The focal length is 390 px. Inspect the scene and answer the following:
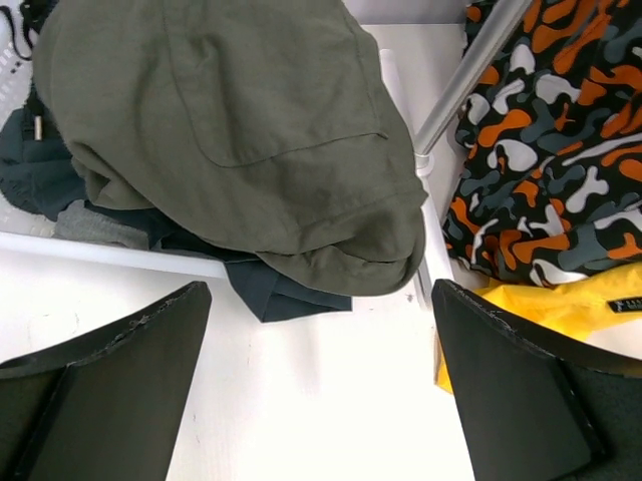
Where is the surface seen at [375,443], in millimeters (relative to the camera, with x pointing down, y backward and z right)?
(186, -359, 51)

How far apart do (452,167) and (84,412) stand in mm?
502

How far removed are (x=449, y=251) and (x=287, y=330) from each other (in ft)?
0.68

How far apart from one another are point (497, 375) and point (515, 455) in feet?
0.06

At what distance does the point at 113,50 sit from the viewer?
257mm

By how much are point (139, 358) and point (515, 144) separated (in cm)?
44.3

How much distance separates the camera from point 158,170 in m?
0.26

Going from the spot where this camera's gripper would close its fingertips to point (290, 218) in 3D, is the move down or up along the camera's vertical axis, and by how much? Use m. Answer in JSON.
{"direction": "up", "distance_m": 0.035}

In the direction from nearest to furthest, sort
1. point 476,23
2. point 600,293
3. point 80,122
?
1. point 80,122
2. point 600,293
3. point 476,23

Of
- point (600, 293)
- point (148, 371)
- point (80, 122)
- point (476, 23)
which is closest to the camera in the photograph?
point (148, 371)

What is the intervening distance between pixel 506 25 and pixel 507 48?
0.635 feet

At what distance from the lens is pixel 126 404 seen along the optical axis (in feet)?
0.29

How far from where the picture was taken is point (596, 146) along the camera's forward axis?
327mm

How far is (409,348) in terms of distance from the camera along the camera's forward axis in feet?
1.31

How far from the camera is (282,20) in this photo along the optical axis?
0.27m

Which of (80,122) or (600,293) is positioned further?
(600,293)

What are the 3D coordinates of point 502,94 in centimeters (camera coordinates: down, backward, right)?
(-17.5, -44.8, 21.2)

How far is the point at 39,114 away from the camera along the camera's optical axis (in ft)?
1.11

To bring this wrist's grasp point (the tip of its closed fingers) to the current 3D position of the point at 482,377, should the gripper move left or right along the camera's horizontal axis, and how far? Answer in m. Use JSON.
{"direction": "right", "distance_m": 0.045}

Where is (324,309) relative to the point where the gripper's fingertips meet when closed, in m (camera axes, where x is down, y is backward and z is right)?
(0.037, -0.174, 0.005)

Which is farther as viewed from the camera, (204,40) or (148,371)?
(204,40)

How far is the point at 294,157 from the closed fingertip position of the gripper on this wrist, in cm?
12.2

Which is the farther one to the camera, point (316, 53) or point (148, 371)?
point (316, 53)

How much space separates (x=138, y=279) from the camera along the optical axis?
376 mm

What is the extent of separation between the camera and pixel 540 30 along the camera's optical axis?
0.42 meters

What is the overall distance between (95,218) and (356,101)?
23.4 cm

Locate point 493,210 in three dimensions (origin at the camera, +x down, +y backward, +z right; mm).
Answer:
(-35, -410, 183)
